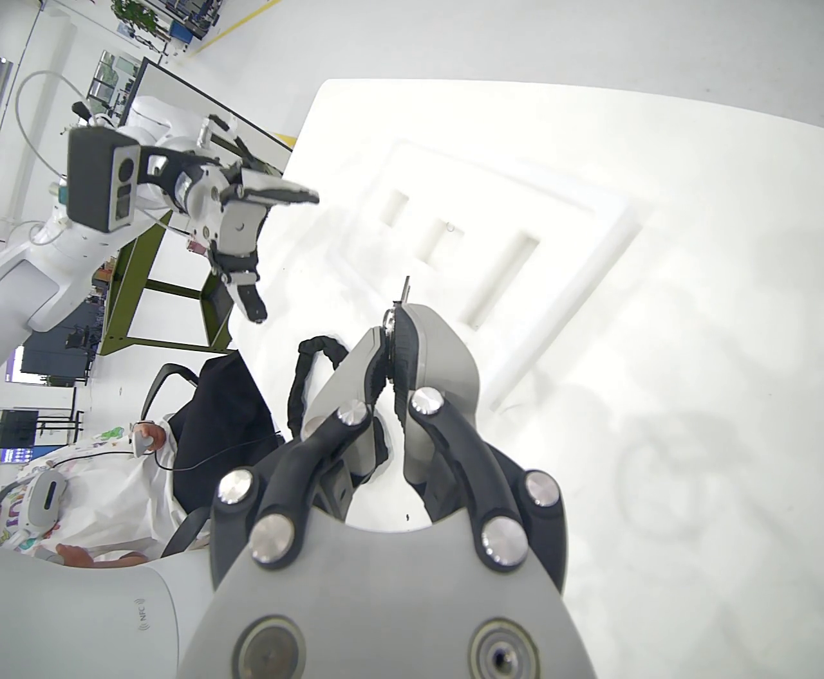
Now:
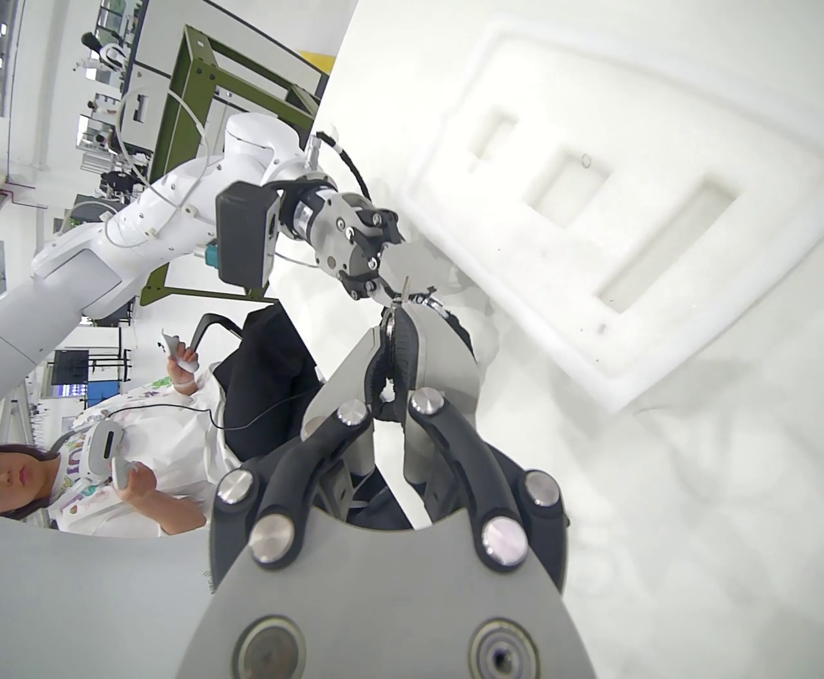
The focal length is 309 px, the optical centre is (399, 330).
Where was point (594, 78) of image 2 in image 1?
[454, 170]
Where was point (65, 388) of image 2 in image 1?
[9, 453]
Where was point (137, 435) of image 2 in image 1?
[80, 487]
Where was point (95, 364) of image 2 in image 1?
[44, 426]
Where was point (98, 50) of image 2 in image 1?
[87, 118]
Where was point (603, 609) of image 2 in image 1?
hidden
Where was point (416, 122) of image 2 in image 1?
[349, 198]
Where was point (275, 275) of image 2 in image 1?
[234, 322]
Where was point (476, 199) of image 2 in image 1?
[383, 255]
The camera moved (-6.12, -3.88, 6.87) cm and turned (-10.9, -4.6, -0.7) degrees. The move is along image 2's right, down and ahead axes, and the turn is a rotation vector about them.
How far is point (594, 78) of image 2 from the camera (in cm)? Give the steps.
Same point in image 1: (454, 170)
Lens distortion: too large to triangulate
Depth ≈ 21.2 cm
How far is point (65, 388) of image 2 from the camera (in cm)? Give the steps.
Same point in image 1: (9, 453)
Lens distortion: too large to triangulate
Depth ≈ 405.7 cm
